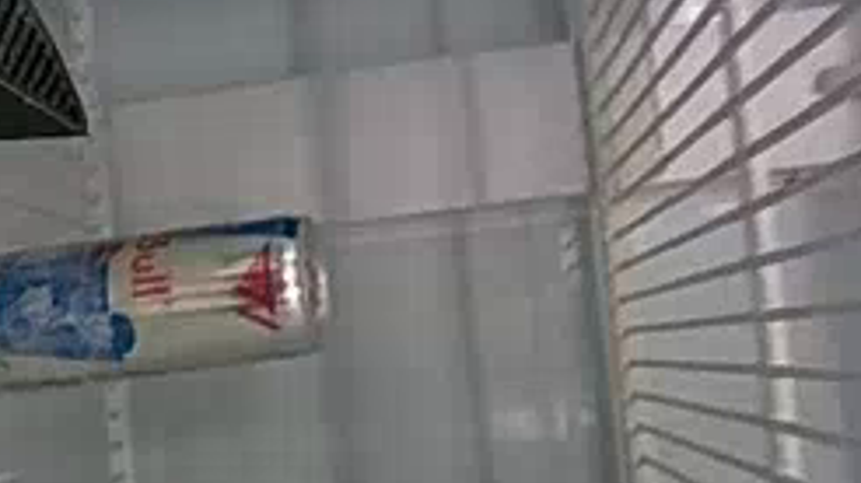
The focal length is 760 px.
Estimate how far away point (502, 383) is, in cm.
42.4
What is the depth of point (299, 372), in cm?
43.1
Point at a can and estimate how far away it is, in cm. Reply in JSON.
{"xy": [194, 295], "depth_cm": 26.0}
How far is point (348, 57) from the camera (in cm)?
43.4
